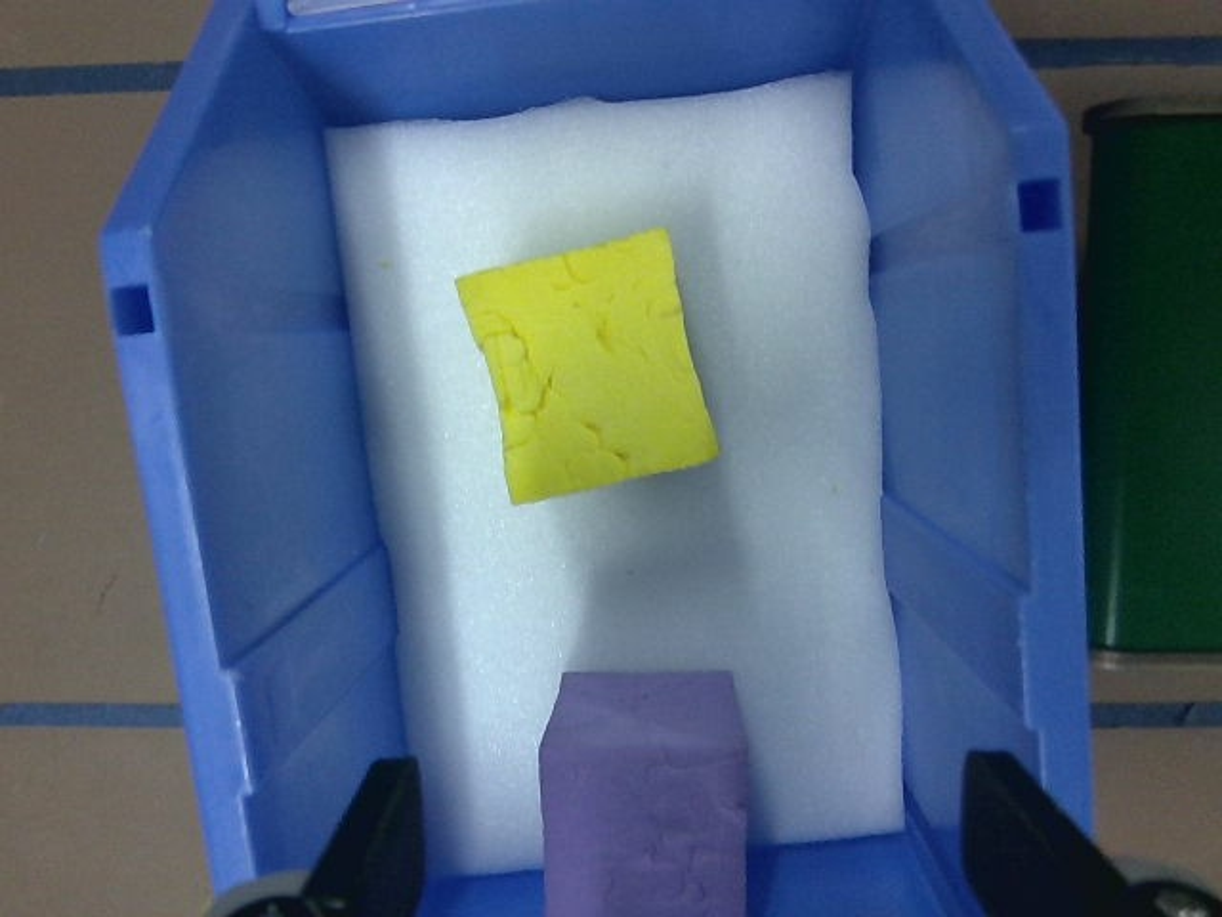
Input: If I'm looking through this camera, how far away is the purple block at pixel (642, 755)?
Options: 15.7 cm | 24.6 cm | 10.0 cm
Output: 24.6 cm
Input: Measure the straight-line distance from the purple block at pixel (642, 755) to the yellow block at pixel (579, 333).
Options: 18.8 cm | 7.4 cm | 11.8 cm | 4.6 cm
Output: 11.8 cm
Input: need width of the yellow block at pixel (579, 333)
Options: 5.2 cm | 3.3 cm
Output: 5.2 cm
